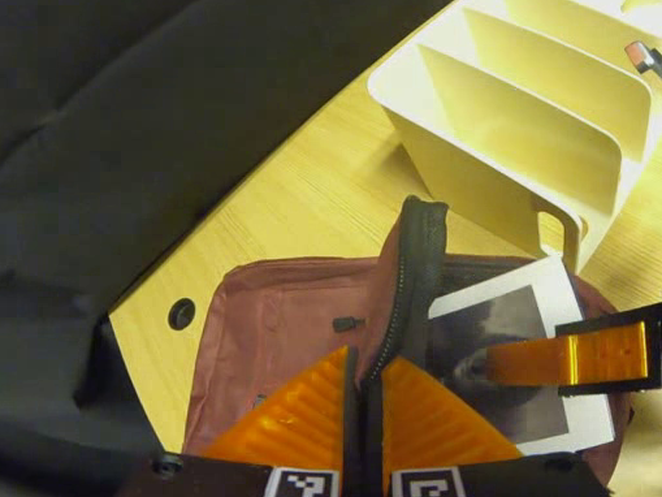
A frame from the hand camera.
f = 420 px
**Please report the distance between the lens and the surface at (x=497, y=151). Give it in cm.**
Around 44.6 centimeters.

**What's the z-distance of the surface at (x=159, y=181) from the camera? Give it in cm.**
Around 52.6 centimeters.

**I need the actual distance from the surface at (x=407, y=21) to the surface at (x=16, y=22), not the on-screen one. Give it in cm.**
Around 55.3 centimeters.

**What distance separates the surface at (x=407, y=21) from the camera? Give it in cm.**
Around 55.3 centimeters.

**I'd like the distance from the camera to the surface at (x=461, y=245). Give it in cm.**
Around 46.4 centimeters.

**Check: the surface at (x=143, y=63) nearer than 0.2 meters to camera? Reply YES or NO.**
NO.

